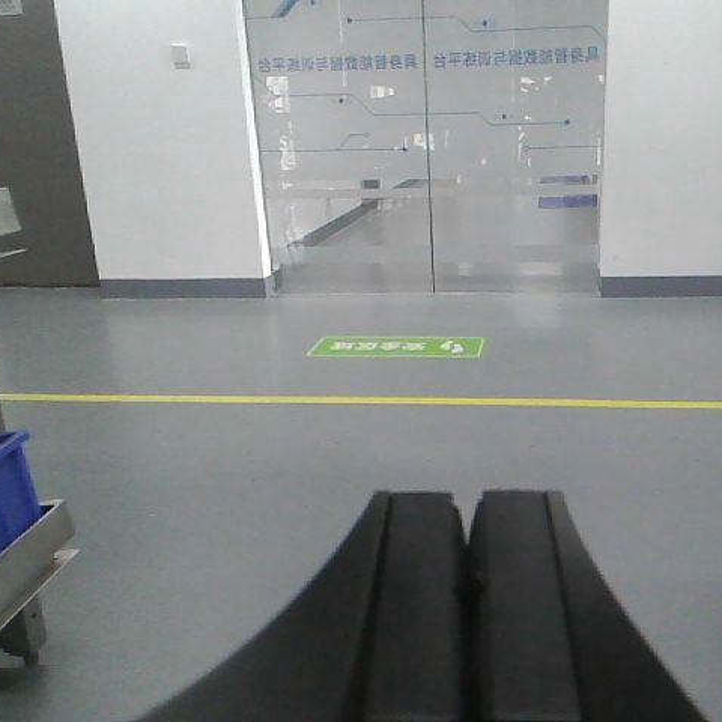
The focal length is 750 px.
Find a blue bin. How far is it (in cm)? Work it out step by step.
Position in the image: (14, 504)
Edge pixels: (15, 432), (15, 540)
Apparent span = 540 - 432 = 108 px
Real span ≈ 16.5 cm
Distance from the camera = focal length * real span / apparent span = 750 * 16.5 / 108 = 114.6 cm
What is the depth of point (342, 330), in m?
3.373
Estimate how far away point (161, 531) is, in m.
1.823
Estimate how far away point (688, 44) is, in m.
3.461
